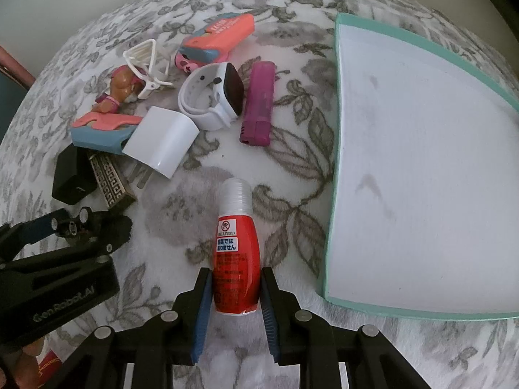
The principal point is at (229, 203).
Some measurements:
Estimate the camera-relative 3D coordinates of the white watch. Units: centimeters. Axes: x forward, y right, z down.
(13.6, -1.3, -7.3)

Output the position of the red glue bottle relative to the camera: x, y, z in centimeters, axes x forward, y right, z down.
(11.5, 0.2, 1.8)

